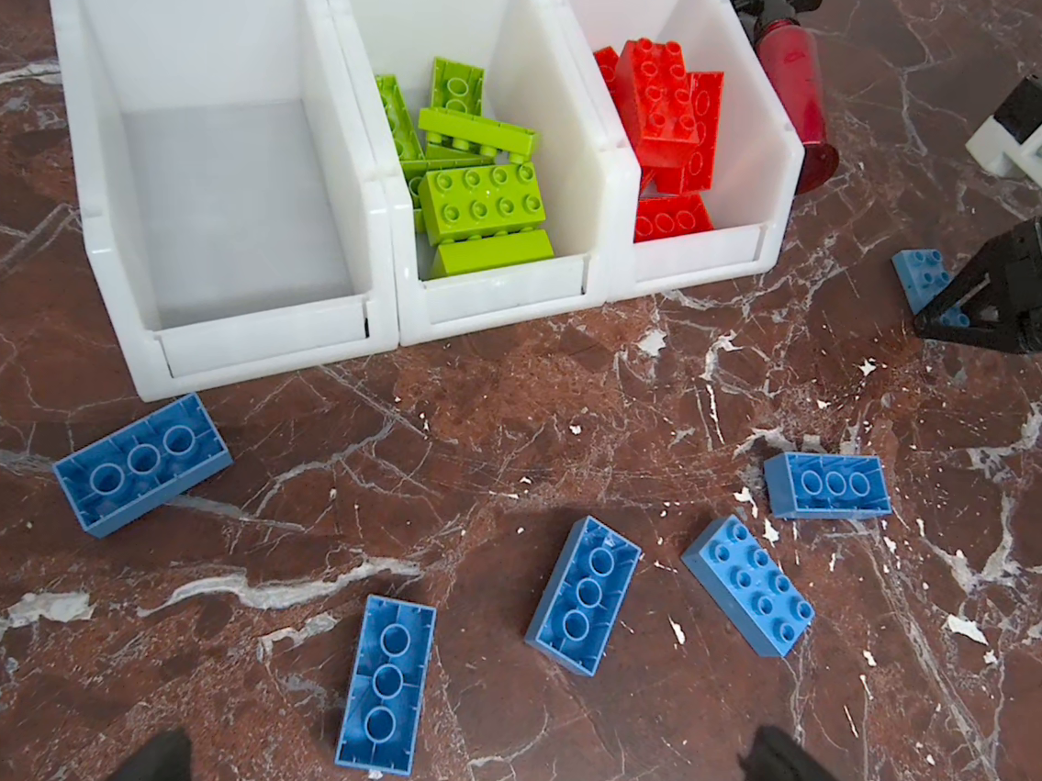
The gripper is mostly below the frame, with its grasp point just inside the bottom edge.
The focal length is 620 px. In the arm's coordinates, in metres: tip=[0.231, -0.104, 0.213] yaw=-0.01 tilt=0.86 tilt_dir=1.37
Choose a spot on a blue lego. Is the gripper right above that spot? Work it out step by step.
Blue lego: at (375, 744)
Spot straight below the gripper: (364, 711)
Error right in the picture ≈ 0.005 m
Error up in the picture ≈ -0.012 m
Picture right, in the arm's axes = (cos(yaw), sin(yaw)) = (cos(-0.01), sin(-0.01)) = (1.000, -0.010)
Picture up, in the arm's axes = (-sin(yaw), cos(yaw)) = (0.010, 1.000)
Move = error right * picture right + error up * picture up = 0.005 * (1.000, -0.010) + (-0.012) * (0.010, 1.000) = (0.005, -0.012) m
New position = tip + move = (0.231, -0.104) + (0.005, -0.012) = (0.236, -0.116) m
Length of the move = sqrt(0.005^2 + (-0.012)^2) = 0.013 m
Lined up (within 0.02 m)? 0.013 < 0.02, so yes
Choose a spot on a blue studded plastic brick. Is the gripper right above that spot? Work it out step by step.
Blue studded plastic brick: at (150, 461)
Spot straight below the gripper: (364, 711)
Error right in the picture ≈ -0.103 m
Error up in the picture ≈ 0.100 m
Picture right, in the arm's axes = (cos(yaw), sin(yaw)) = (cos(-0.01), sin(-0.01)) = (1.000, -0.010)
Picture up, in the arm's axes = (-sin(yaw), cos(yaw)) = (0.010, 1.000)
Move = error right * picture right + error up * picture up = -0.103 * (1.000, -0.010) + 0.100 * (0.010, 1.000) = (-0.102, 0.101) m
New position = tip + move = (0.231, -0.104) + (-0.102, 0.101) = (0.129, -0.003) m
Length of the move = sqrt((-0.102)^2 + 0.101^2) = 0.144 m
Lined up (within 0.02 m)? 0.144 >= 0.02, so no
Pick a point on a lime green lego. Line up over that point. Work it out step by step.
Lime green lego: at (480, 201)
Spot straight below the gripper: (364, 711)
Error right in the picture ≈ 0.046 m
Error up in the picture ≈ 0.233 m
Picture right, in the arm's axes = (cos(yaw), sin(yaw)) = (cos(-0.01), sin(-0.01)) = (1.000, -0.010)
Picture up, in the arm's axes = (-sin(yaw), cos(yaw)) = (0.010, 1.000)
Move = error right * picture right + error up * picture up = 0.046 * (1.000, -0.010) + 0.233 * (0.010, 1.000) = (0.048, 0.233) m
New position = tip + move = (0.231, -0.104) + (0.048, 0.233) = (0.279, 0.129) m
Length of the move = sqrt(0.048^2 + 0.233^2) = 0.238 m
Lined up before moving (within 0.02 m)? 0.238 >= 0.02, so no
